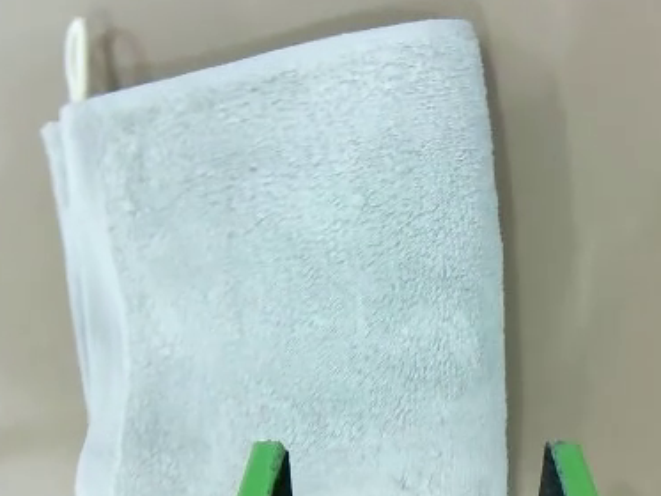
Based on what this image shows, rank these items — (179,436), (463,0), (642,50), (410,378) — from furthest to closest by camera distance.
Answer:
(179,436) > (410,378) > (463,0) > (642,50)

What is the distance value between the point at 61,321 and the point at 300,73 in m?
0.168

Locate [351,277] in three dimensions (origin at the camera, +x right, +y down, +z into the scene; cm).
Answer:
(0.7, 1.0, 22.6)

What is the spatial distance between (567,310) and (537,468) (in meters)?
0.059

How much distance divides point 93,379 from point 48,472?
8.5cm

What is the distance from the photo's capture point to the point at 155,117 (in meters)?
0.250

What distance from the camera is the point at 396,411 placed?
22.6 cm

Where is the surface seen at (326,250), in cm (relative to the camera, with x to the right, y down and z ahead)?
(-0.1, 0.1, 22.9)

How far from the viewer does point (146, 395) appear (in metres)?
0.269

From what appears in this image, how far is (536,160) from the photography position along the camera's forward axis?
0.196m

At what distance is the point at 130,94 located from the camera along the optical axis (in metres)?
0.250

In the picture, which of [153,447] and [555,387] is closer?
[555,387]

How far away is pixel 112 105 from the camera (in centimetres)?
25.4

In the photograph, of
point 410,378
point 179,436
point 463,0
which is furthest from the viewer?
point 179,436

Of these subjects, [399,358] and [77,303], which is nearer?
[399,358]

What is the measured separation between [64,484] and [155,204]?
17.4cm

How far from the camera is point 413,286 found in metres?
0.217

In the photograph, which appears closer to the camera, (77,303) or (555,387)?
(555,387)

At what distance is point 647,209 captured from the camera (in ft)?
0.603

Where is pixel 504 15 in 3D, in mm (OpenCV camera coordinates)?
(54, -76, 193)

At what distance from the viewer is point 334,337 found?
0.763 feet

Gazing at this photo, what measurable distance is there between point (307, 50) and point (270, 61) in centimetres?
1.5

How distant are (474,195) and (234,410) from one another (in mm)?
128
